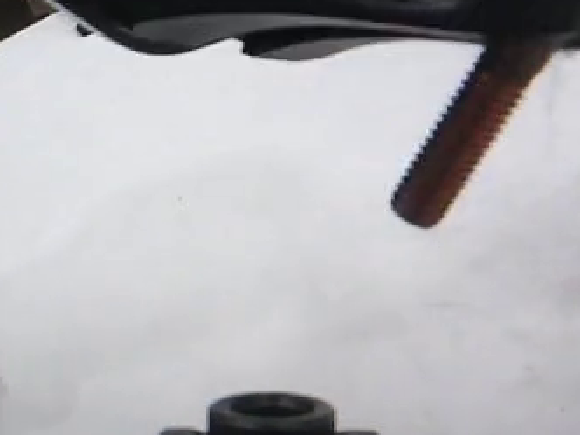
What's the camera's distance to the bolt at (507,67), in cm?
Its depth is about 12.2 cm.
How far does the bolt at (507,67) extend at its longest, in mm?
I make the bolt at (507,67) about 33 mm.
